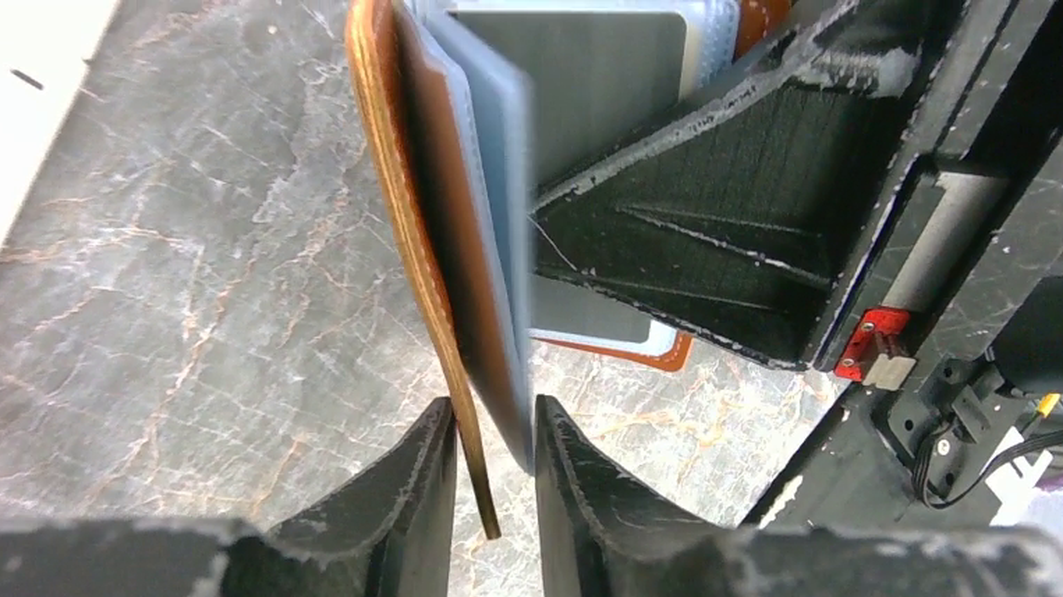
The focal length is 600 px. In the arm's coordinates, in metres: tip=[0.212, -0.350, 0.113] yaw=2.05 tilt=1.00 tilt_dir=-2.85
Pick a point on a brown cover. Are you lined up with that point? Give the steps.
Brown cover: pixel (372, 52)
Going straight down, the gripper lands at: (495, 410)
Gap right in the image ≈ -0.033 m
Gap up in the image ≈ 0.066 m
Image right, in the arm's axes = (cos(yaw), sin(yaw)) = (cos(2.05), sin(2.05)) = (-0.461, 0.887)
Image up, in the arm's axes = (-sin(yaw), cos(yaw)) = (-0.887, -0.461)
Move = gap right × image right + gap up × image up = -0.033 × (-0.461, 0.887) + 0.066 × (-0.887, -0.461) = (-0.043, -0.060) m
New position = tip + move = (0.212, -0.350) + (-0.043, -0.060) = (0.169, -0.410) m
Distance to move = √((-0.043)² + (-0.060)²) = 0.074 m
Lined up (within 0.02 m)? 0.074 ≥ 0.02, so no
